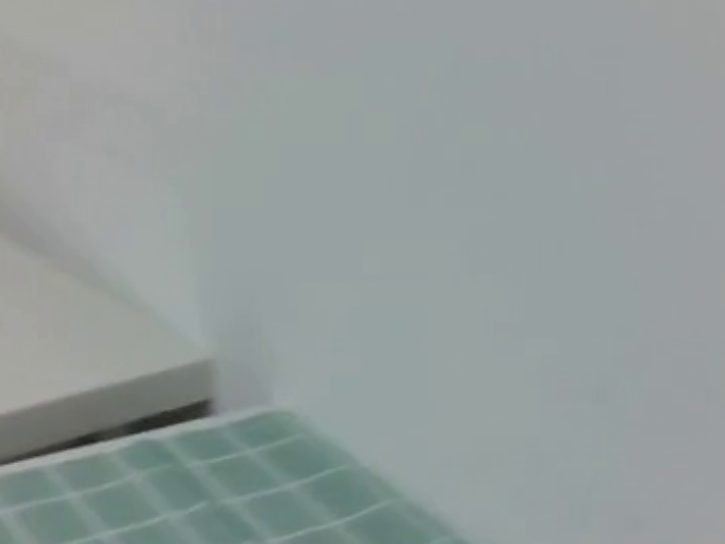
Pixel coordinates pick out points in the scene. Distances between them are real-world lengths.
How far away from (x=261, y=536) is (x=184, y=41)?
1.016ft

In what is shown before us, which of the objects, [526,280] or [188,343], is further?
[188,343]

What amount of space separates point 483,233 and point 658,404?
118 millimetres

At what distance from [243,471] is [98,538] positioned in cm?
10.1

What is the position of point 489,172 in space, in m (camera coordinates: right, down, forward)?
(0.059, -0.046, 0.583)

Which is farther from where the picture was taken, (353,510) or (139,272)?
(139,272)

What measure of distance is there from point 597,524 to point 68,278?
48.9cm

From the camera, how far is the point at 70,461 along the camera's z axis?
68.5 cm

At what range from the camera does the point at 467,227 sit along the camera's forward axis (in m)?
0.601

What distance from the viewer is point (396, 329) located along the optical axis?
65.6cm

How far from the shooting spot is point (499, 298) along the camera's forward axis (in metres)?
0.593

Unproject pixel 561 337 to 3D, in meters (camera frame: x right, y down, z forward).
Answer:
(0.091, 0.030, 0.570)

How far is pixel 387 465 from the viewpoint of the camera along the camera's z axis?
68.5cm

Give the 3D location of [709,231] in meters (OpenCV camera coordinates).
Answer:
(0.138, -0.016, 0.500)

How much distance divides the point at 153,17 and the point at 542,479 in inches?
15.10

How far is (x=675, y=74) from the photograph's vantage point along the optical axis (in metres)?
0.499

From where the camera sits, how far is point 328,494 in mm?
670

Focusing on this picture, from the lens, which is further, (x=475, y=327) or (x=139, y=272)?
(x=139, y=272)

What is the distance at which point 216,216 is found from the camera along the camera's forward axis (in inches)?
30.23

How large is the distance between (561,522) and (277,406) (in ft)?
0.741

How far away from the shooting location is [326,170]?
2.214 feet
